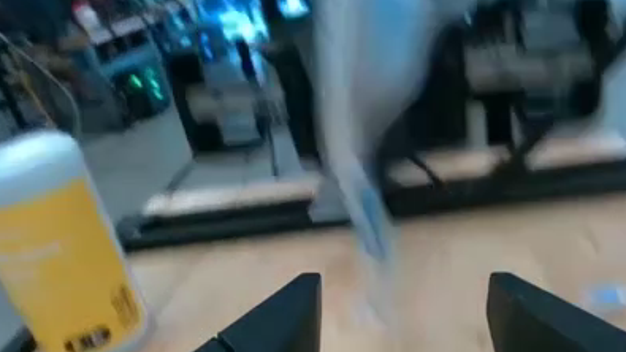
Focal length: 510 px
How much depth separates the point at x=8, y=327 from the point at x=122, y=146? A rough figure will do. 2.0 meters
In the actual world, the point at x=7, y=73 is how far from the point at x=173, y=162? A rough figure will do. 1.9 meters
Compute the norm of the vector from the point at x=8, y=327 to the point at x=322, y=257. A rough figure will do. 2.1 meters
